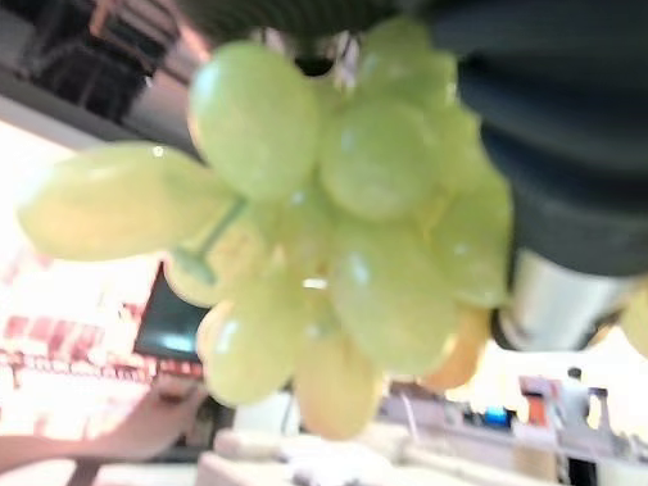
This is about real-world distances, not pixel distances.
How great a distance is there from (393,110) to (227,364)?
0.267 feet

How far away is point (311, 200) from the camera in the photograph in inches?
4.28

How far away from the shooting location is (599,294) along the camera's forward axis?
0.068 metres

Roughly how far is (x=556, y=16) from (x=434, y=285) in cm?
6.4

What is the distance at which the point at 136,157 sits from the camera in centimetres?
9.6

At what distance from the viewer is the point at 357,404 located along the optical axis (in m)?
0.116

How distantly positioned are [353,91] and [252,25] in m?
0.025

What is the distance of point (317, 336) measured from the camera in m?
0.113

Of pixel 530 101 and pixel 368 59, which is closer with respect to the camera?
pixel 530 101

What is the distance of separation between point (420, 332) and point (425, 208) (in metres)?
0.031

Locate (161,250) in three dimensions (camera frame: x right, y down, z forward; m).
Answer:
(-0.039, 0.002, 0.099)

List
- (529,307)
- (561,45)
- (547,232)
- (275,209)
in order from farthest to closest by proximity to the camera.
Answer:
(275,209) → (529,307) → (547,232) → (561,45)

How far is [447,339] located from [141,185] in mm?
73

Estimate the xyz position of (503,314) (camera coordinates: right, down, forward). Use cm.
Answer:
(4.4, 1.8, 9.6)

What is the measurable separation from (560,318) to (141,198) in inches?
3.53

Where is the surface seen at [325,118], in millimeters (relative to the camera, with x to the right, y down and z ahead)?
(0, -28, 92)

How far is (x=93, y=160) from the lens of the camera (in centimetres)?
9.3

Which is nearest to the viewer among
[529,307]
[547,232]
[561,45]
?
[561,45]

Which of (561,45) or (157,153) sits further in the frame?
(157,153)

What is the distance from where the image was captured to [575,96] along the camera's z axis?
38mm

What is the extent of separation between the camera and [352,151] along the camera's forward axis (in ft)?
0.294

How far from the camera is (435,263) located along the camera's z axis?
9.6 cm

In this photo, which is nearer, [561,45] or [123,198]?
[561,45]
